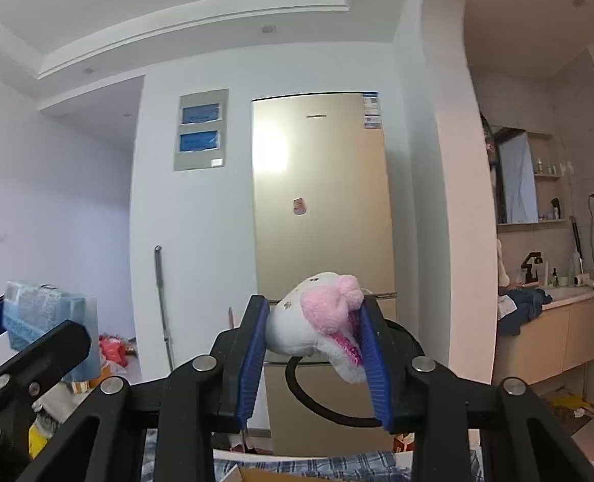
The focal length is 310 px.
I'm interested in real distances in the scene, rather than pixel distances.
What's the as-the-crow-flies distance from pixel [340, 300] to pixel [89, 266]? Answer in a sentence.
The Euclidean distance from pixel [340, 300] to pixel [89, 266] measures 3.4m.

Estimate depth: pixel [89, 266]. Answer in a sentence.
Seen from the camera, pixel [89, 266] lies at a depth of 2.7m.

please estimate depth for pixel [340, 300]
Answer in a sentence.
By my estimate, pixel [340, 300] is 0.1m from the camera.

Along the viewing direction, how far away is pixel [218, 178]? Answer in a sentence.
In this image, the depth of pixel [218, 178] is roughly 1.7m.

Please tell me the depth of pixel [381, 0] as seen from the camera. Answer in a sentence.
The distance from the camera to pixel [381, 0] comes out to 1.3m.

